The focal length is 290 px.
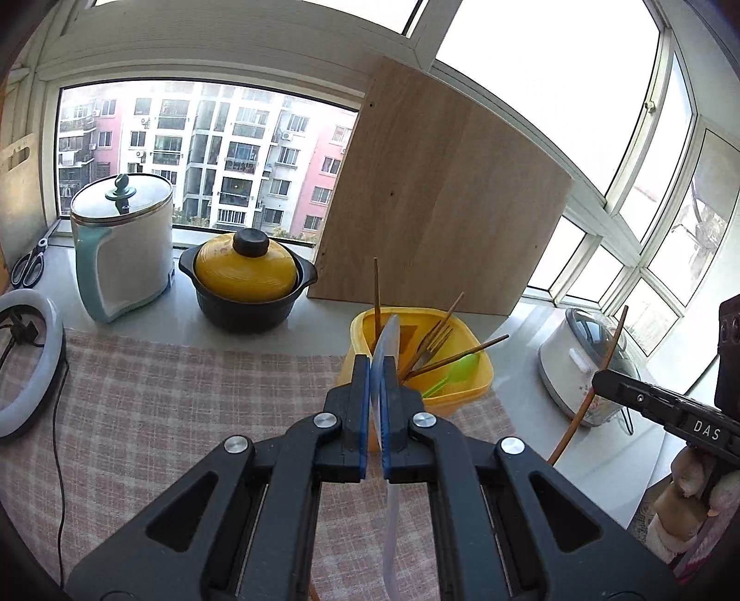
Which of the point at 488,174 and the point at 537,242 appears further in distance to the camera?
the point at 537,242

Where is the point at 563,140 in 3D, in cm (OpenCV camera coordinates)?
(52.9, -42.0, 57.2)

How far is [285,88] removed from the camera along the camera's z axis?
1.140 ft

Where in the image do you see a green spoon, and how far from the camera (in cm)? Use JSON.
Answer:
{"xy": [456, 370], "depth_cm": 29.4}

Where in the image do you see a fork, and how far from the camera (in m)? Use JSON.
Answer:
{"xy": [435, 342], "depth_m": 0.335}

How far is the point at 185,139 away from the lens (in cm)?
36.6

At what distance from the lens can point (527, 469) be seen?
5.3 centimetres

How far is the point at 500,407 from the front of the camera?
0.42 metres

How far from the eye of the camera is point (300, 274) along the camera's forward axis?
1.340 ft

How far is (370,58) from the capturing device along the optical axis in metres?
0.32

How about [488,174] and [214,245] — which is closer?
[214,245]

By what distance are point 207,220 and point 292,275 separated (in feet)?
0.85

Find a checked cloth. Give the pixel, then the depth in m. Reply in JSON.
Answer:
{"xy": [185, 407], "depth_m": 0.250}

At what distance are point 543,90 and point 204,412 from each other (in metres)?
0.89

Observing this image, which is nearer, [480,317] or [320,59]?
[320,59]

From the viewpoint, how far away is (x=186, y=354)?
0.30 meters

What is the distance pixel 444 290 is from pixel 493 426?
0.30 metres

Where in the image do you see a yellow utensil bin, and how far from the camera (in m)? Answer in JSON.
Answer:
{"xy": [467, 393], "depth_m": 0.236}

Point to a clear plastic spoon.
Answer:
(386, 342)

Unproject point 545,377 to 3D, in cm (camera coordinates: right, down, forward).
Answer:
(37.2, 18.3, 50.8)

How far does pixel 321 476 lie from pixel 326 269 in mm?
419

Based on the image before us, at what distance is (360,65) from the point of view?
1.054ft
